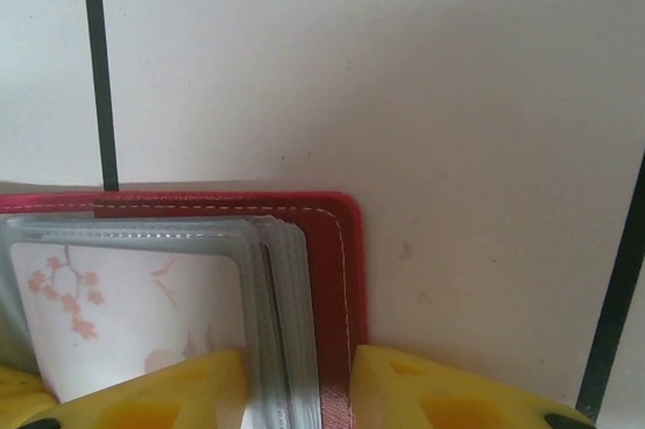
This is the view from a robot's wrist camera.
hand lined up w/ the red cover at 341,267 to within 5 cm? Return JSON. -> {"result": true}
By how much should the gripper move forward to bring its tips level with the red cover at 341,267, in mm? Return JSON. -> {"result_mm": 6}
